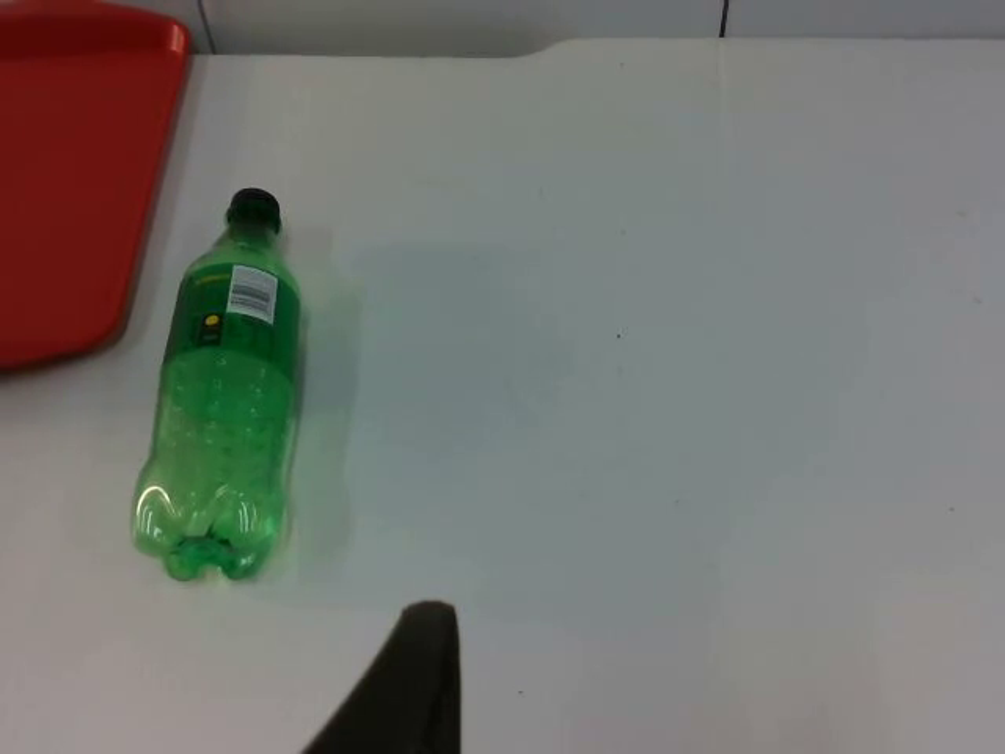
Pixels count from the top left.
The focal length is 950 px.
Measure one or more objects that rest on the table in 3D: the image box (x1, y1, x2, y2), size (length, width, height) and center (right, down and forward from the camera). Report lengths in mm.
green plastic bottle: [132, 188, 300, 580], [239, 60, 59], [-134, -10, 494] mm

